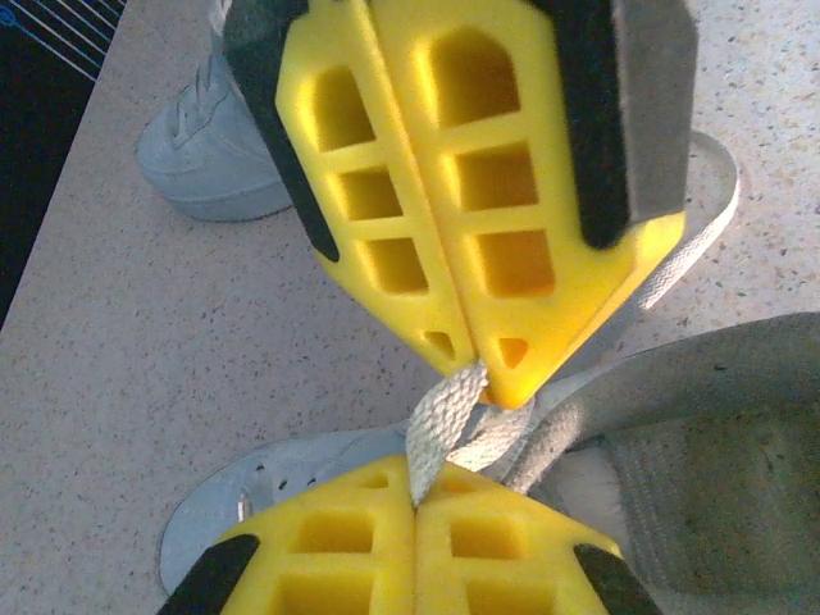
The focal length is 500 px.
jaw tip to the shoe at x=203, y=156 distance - 0.256 m
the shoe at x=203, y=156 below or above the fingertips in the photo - above
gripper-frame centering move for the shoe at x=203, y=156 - left by 0.124 m, up by 0.020 m
